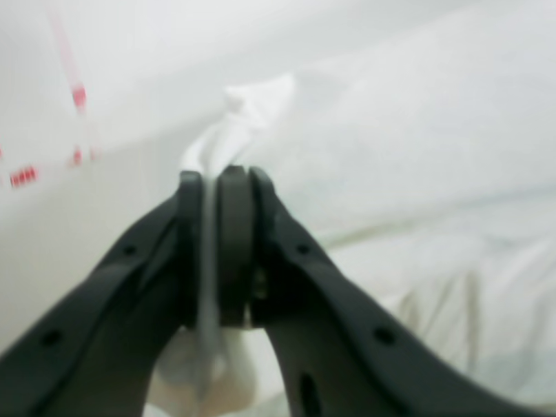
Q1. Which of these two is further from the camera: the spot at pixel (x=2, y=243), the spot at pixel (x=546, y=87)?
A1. The spot at pixel (x=2, y=243).

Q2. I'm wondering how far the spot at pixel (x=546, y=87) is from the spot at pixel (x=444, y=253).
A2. About 8.6 cm.

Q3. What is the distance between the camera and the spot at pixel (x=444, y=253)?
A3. About 18.2 cm.

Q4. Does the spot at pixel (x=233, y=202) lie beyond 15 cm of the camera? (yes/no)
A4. No.

